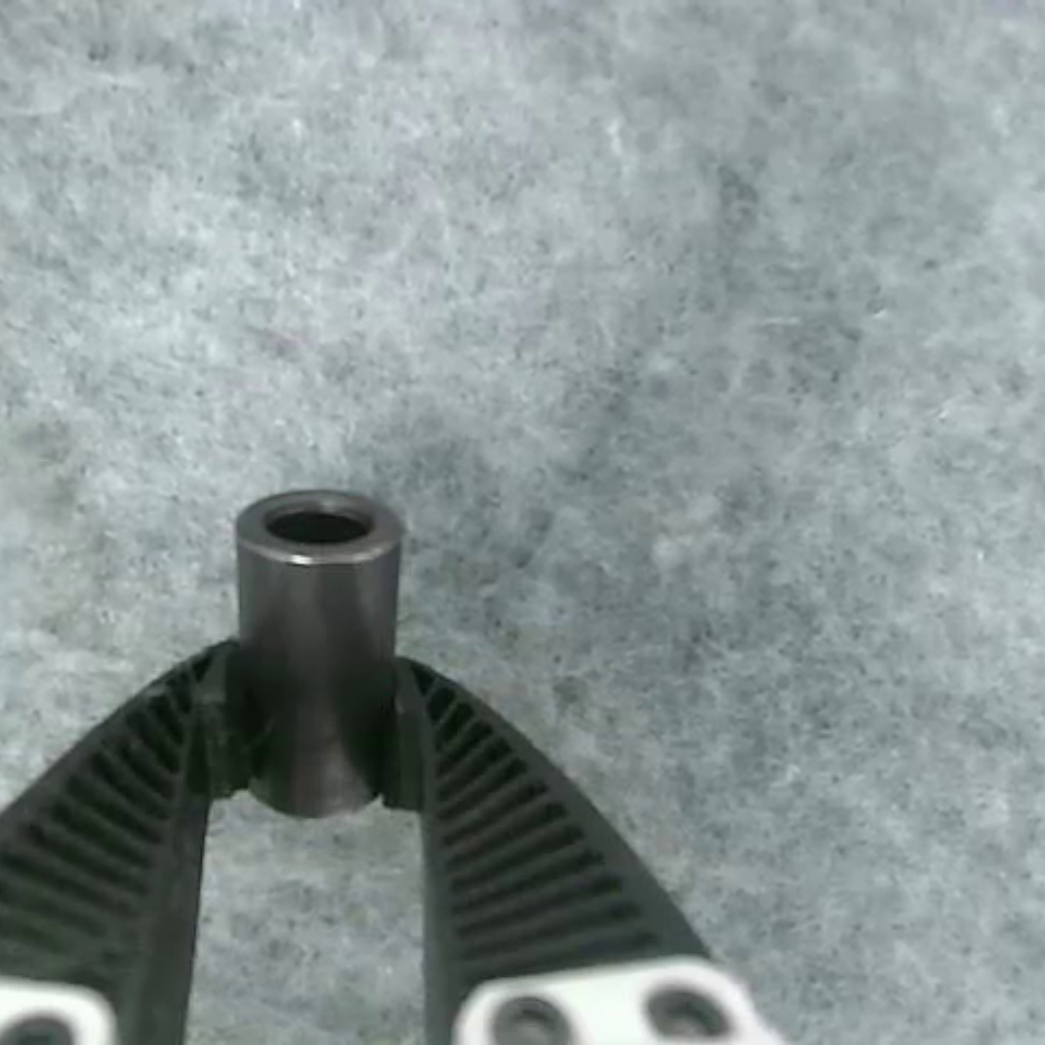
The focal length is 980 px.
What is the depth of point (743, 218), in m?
0.153
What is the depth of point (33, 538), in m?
0.141
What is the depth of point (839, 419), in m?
0.153
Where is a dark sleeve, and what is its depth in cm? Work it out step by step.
Position in the image: (312, 621)
Edges: (318, 490), (318, 817)
Apparent size = 817 - 490 = 327 px
Real size ≈ 4.1 cm
Depth = focal length · real size / apparent size = 980 · 4.1 / 327 = 12.3 cm
